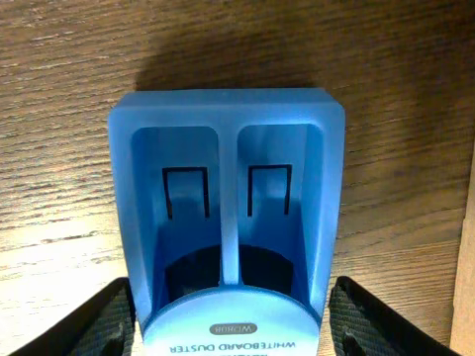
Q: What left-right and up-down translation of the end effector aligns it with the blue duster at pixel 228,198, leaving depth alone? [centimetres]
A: Move 0.1 centimeters to the left and 3.6 centimeters up to align with the blue duster at pixel 228,198.
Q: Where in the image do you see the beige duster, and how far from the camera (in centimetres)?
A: I can't see the beige duster here.
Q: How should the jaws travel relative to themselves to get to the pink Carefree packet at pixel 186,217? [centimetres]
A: I'd need a view that shows the pink Carefree packet, and this one doesn't.
